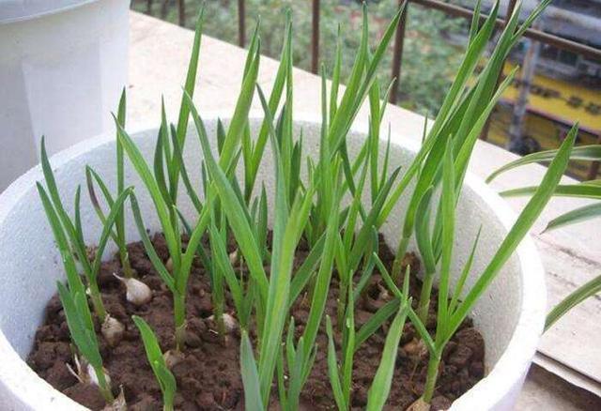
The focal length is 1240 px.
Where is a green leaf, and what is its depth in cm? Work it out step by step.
Position in the image: (516, 230)
Endpoints: (447, 339), (577, 125)
Span in pixels = √((577 - 447)² + (339 - 125)²) = 250 px
True span ≈ 11.8 cm
Depth = focal length · true span / span in pixels = 1240 · 11.8 / 250 = 58.5 cm
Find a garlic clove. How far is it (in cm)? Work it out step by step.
Position in the image: (135, 291)
Endpoints: (113, 273), (149, 300)
Span in pixels = √((149 - 113)² + (300 - 273)²) = 45 px
True span ≈ 2.6 cm
Depth = focal length · true span / span in pixels = 1240 · 2.6 / 45 = 71.6 cm
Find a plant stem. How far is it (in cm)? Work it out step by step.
Position in the image: (179, 319)
Endpoints: (178, 293), (180, 350)
Span in pixels = √((180 - 178)² + (350 - 293)²) = 57 px
True span ≈ 3.1 cm
Depth = focal length · true span / span in pixels = 1240 · 3.1 / 57 = 67.4 cm
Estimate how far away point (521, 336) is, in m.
0.599
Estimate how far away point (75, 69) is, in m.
0.780
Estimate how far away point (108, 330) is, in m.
0.684
